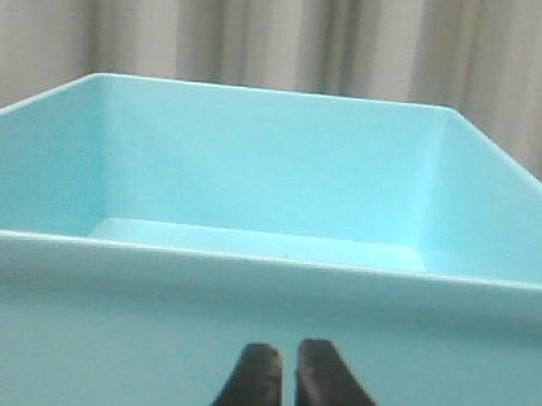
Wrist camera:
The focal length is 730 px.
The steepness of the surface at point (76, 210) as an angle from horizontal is 87°.
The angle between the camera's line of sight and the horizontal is 17°.
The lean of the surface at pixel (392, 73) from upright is 1°.
